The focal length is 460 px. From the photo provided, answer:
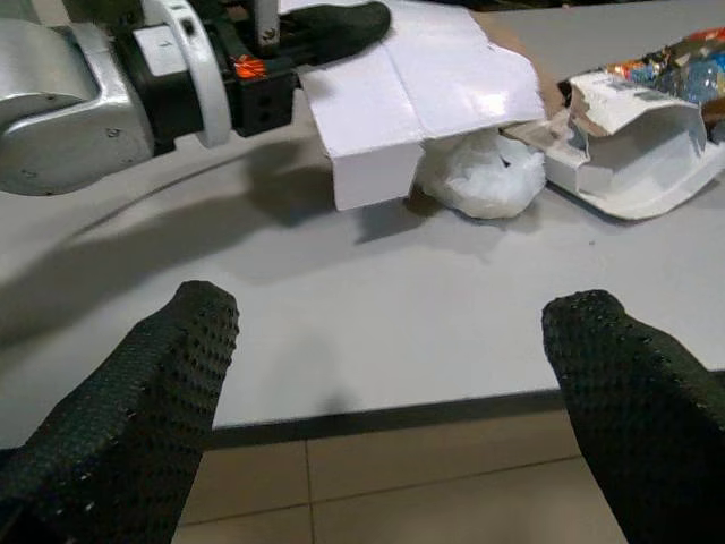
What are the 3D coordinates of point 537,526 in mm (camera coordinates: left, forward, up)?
(-304, 792, -450)

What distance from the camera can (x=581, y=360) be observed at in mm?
87

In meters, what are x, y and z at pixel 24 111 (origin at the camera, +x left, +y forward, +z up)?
(0.121, 0.170, 0.054)

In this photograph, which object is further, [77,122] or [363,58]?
[363,58]

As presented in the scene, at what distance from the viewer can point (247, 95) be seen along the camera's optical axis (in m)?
0.202

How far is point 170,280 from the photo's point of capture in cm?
24.9

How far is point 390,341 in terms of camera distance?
21.1 cm

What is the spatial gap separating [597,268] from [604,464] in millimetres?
188

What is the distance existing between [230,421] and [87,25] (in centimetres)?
17.2

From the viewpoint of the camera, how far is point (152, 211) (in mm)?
300

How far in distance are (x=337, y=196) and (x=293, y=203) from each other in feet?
0.262

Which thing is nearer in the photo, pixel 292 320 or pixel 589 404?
pixel 589 404

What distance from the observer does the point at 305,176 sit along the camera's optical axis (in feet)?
1.066

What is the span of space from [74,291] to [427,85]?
0.211 m

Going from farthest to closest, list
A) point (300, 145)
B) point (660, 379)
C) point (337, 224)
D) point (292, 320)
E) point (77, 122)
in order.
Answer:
point (300, 145) > point (337, 224) > point (292, 320) > point (77, 122) > point (660, 379)

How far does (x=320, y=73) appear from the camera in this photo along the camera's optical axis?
22.7 centimetres

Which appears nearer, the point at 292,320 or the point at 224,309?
the point at 224,309

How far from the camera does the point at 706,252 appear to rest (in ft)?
0.822

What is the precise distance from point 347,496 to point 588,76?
2.570ft

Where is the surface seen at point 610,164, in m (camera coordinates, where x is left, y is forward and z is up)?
(-0.156, 0.289, 0.061)

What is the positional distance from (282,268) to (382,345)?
7.5 centimetres

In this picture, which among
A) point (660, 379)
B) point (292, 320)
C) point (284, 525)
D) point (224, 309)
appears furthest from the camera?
point (284, 525)

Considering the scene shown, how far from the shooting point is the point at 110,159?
0.651 ft
